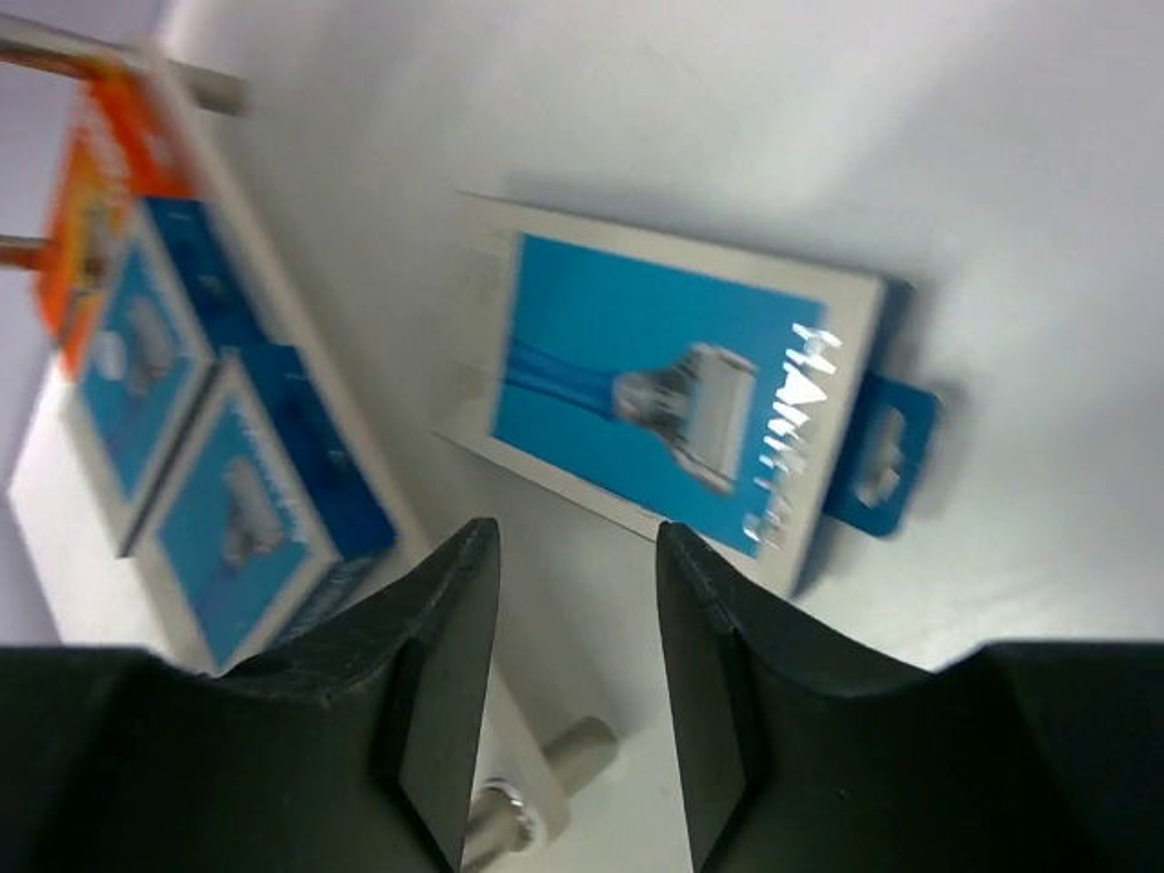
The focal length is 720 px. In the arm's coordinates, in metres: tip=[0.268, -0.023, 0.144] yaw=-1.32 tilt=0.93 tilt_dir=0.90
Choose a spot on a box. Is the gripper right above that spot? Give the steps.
Box: pixel (175, 310)
Spot straight below the gripper: (779, 446)
Gap right in the image ~ -0.279 m
Gap up in the image ~ 0.042 m
Image right, in the arm's axes = (cos(yaw), sin(yaw)) = (cos(-1.32), sin(-1.32)) = (0.248, -0.969)
Image up, in the arm's axes = (-sin(yaw), cos(yaw)) = (0.969, 0.248)
Move = gap right * image right + gap up * image up = -0.279 * (0.248, -0.969) + 0.042 * (0.969, 0.248) = (-0.028, 0.281) m
Goal = tip + move = (0.268, -0.023) + (-0.028, 0.281) = (0.240, 0.258) m
Distance to move = sqrt((-0.028)**2 + 0.281**2) = 0.282 m
Lined up (within 0.02 m)? 0.282 >= 0.02, so no
